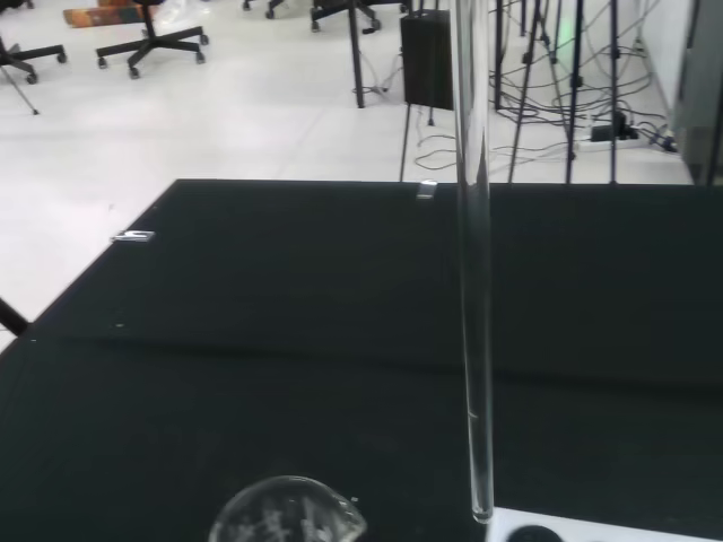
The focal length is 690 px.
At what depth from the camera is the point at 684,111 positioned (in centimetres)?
215.2

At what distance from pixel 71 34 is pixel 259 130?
91.42 inches

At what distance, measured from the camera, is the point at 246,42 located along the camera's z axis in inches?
157.63

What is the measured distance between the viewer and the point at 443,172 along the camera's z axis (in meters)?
2.462

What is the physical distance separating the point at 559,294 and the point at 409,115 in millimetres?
2297

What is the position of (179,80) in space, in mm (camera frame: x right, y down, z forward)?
(-952, -984, 3564)

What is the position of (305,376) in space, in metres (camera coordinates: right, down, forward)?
(-0.050, 0.089, 0.583)

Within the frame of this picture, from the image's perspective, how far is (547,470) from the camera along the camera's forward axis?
0.482 meters

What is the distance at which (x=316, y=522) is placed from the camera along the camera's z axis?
382 mm

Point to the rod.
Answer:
[472,282]

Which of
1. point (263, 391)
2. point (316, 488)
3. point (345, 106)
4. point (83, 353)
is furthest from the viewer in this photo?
point (345, 106)

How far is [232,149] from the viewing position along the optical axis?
9.152 ft

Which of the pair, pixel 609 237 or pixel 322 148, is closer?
pixel 609 237

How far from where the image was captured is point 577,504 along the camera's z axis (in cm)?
45.7

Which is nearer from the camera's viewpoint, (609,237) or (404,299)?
(404,299)

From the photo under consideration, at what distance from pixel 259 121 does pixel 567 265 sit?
2.506 metres

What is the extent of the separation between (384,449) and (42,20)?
5154mm

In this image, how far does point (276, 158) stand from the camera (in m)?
2.679
